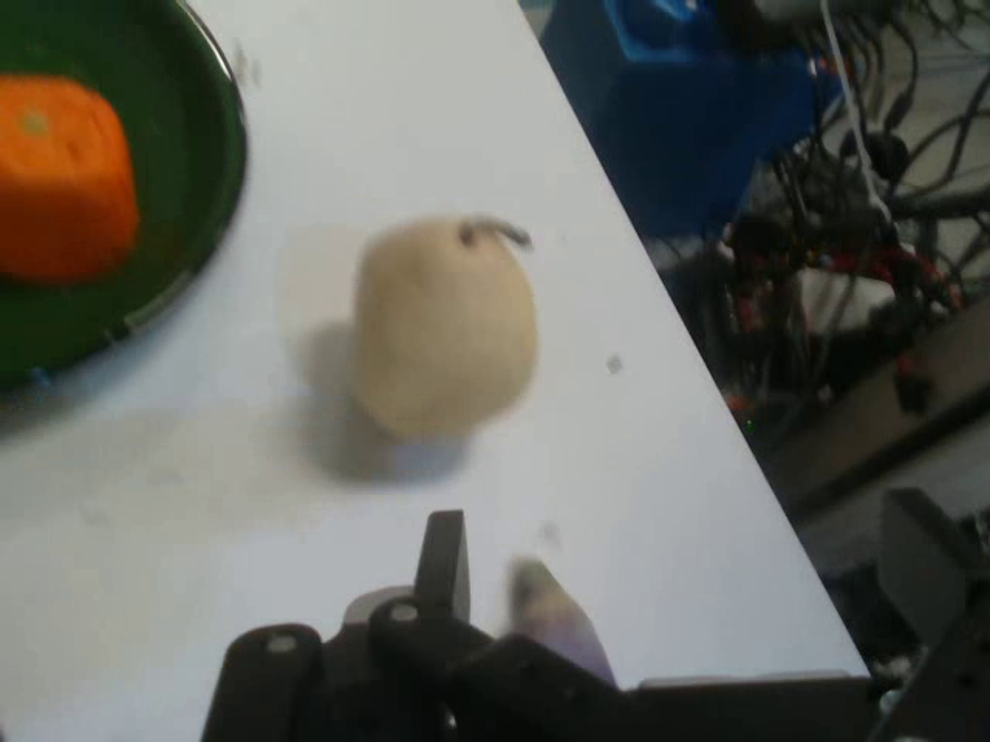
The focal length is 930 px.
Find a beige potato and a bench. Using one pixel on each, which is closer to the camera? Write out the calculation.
Beige potato: at (446, 330), depth: about 30.1 cm
Bench: at (464, 155), depth: about 44.1 cm
Compare the depths: 30.1 < 44.1
Closer: beige potato
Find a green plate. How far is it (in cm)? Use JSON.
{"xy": [186, 186], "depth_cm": 36.5}
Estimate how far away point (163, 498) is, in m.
0.322
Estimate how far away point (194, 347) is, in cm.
35.1
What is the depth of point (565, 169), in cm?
45.9
